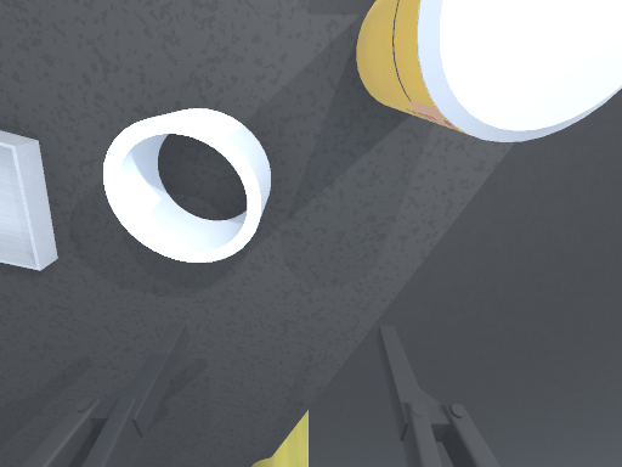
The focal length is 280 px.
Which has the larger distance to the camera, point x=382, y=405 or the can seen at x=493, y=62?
point x=382, y=405
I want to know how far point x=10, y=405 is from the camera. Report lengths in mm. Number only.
356
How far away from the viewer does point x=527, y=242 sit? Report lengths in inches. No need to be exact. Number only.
51
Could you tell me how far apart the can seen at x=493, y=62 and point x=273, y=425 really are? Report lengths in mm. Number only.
437
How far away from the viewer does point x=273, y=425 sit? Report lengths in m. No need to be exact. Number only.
0.38
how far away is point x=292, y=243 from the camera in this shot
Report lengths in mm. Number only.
242
